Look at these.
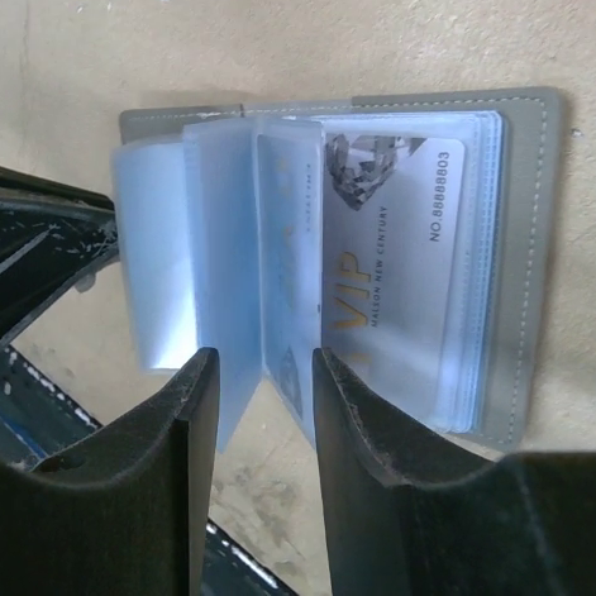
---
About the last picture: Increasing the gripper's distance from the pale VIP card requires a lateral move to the left.
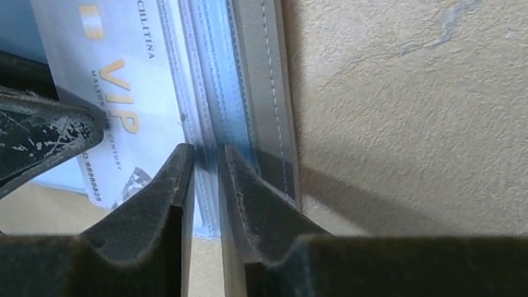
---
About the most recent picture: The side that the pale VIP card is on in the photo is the left.
